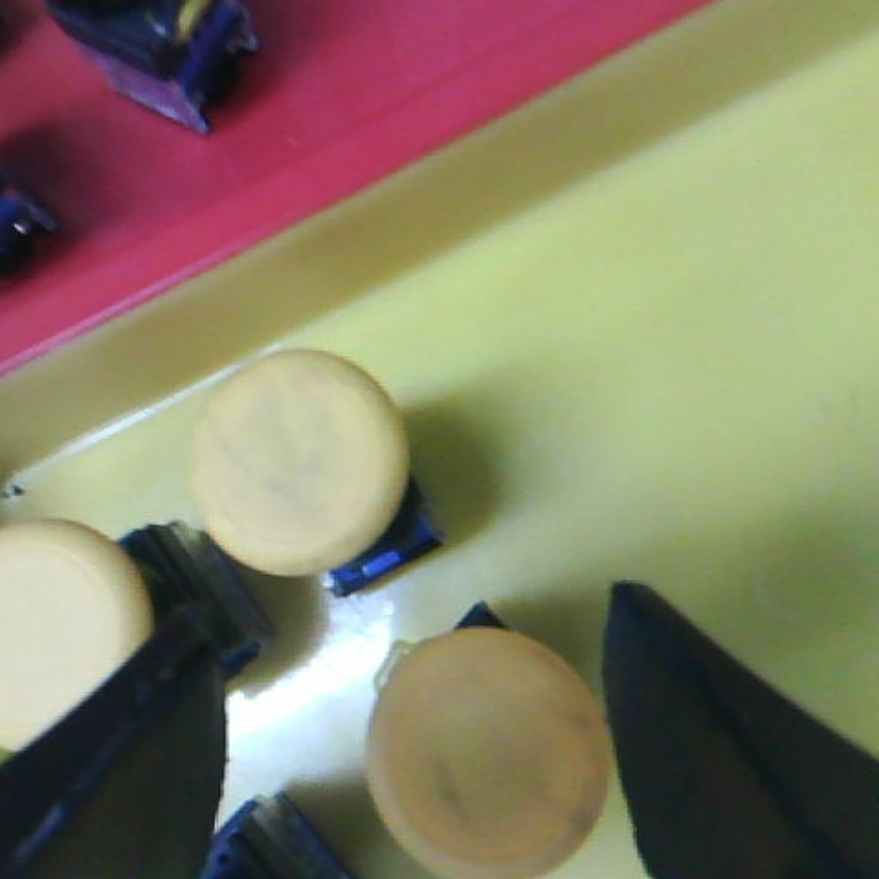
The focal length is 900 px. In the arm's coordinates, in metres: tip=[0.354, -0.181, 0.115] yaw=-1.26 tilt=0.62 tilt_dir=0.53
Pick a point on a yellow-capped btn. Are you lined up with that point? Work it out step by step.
Yellow-capped btn: at (44, 608)
Spot straight below the gripper: (447, 661)
Offset right in the image ≈ -0.068 m
Offset up in the image ≈ 0.010 m
Image right, in the arm's axes = (cos(yaw), sin(yaw)) = (cos(-1.26), sin(-1.26)) = (0.306, -0.952)
Image up, in the arm's axes = (-sin(yaw), cos(yaw)) = (0.952, 0.306)
Move = offset right · image right + offset up · image up = -0.068 · (0.306, -0.952) + 0.010 · (0.952, 0.306) = (-0.011, 0.068) m
Target = tip + move = (0.354, -0.181) + (-0.011, 0.068) = (0.343, -0.113) m
Length of the move = √((-0.011)² + 0.068²) = 0.069 m
Lined up (within 0.02 m)? 0.069 ≥ 0.02, so no
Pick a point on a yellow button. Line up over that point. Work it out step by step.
Yellow button: at (301, 474)
Spot straight below the gripper: (447, 661)
Offset right in the image ≈ -0.025 m
Offset up in the image ≈ 0.031 m
Image right, in the arm's axes = (cos(yaw), sin(yaw)) = (cos(-1.26), sin(-1.26)) = (0.306, -0.952)
Image up, in the arm's axes = (-sin(yaw), cos(yaw)) = (0.952, 0.306)
Move = offset right · image right + offset up · image up = -0.025 · (0.306, -0.952) + 0.031 · (0.952, 0.306) = (0.022, 0.033) m
Target = tip + move = (0.354, -0.181) + (0.022, 0.033) = (0.376, -0.148) m
Length of the move = √(0.022² + 0.033²) = 0.040 m
Lined up to begin with (within 0.02 m)? 0.040 ≥ 0.02, so no
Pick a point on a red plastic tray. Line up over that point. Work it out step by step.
Red plastic tray: at (358, 85)
Spot straight below the gripper: (447, 661)
Offset right in the image ≈ -0.029 m
Offset up in the image ≈ 0.150 m
Image right, in the arm's axes = (cos(yaw), sin(yaw)) = (cos(-1.26), sin(-1.26)) = (0.306, -0.952)
Image up, in the arm's axes = (-sin(yaw), cos(yaw)) = (0.952, 0.306)
Move = offset right · image right + offset up · image up = -0.029 · (0.306, -0.952) + 0.150 · (0.952, 0.306) = (0.134, 0.074) m
Target = tip + move = (0.354, -0.181) + (0.134, 0.074) = (0.488, -0.107) m
Length of the move = √(0.134² + 0.074²) = 0.153 m
Lined up to begin with (within 0.02 m)? 0.153 ≥ 0.02, so no
